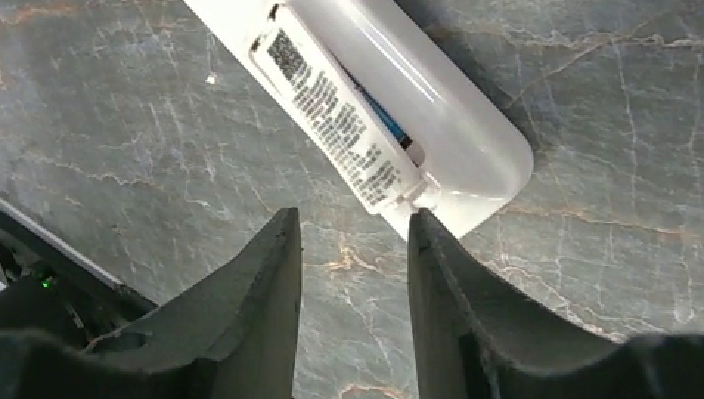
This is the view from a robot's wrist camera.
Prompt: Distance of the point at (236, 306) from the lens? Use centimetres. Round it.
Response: Approximately 9 centimetres.

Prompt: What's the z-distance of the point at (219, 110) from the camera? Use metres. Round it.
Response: That's 0.24 metres.

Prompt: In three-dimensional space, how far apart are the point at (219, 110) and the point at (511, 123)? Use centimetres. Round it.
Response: My estimate is 12 centimetres.

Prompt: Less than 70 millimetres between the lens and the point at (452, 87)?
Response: Nope.

